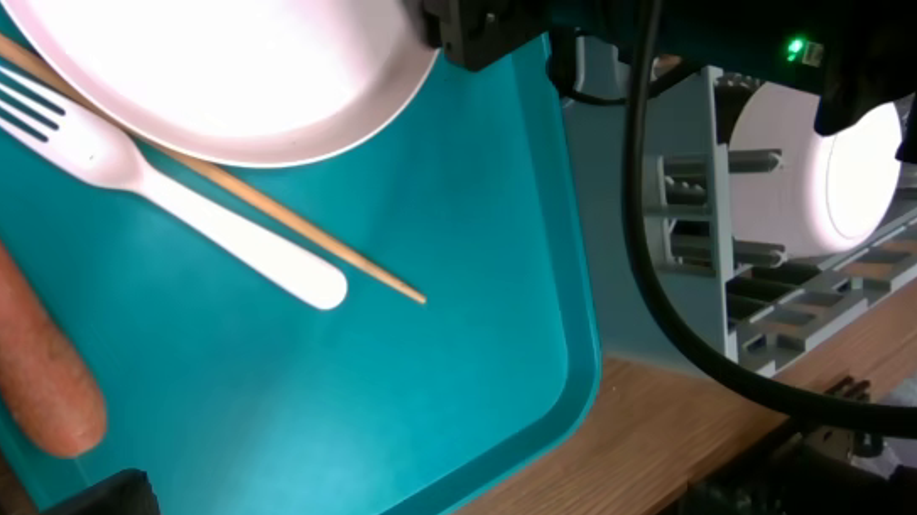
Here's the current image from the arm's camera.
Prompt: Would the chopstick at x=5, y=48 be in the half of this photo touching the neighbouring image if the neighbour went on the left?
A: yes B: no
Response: A

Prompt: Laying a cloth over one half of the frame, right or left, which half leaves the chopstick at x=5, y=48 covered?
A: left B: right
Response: A

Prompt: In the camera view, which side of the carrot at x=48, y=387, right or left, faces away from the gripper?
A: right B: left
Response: B

